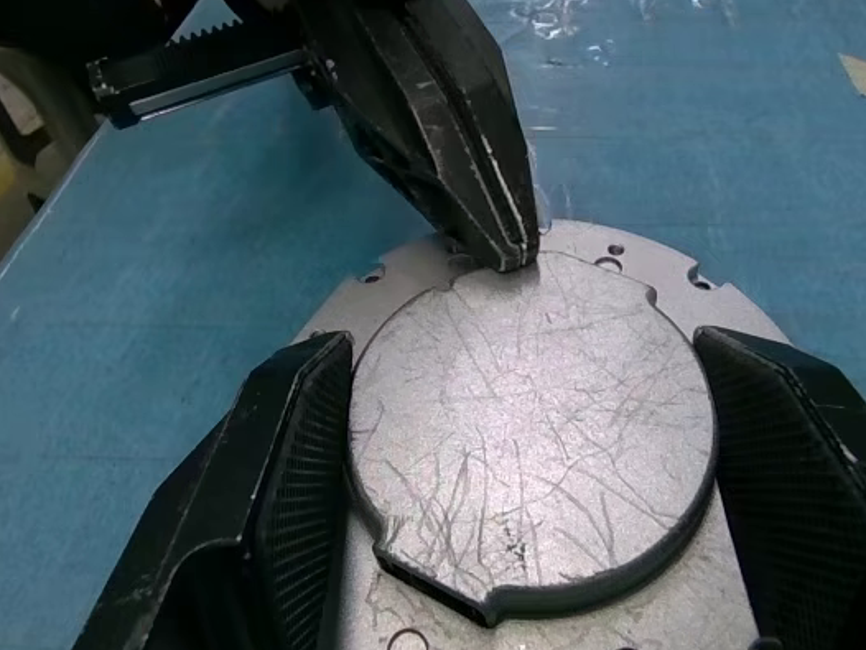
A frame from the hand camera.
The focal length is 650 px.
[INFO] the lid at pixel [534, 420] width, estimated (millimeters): 50
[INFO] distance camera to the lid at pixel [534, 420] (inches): 3.5
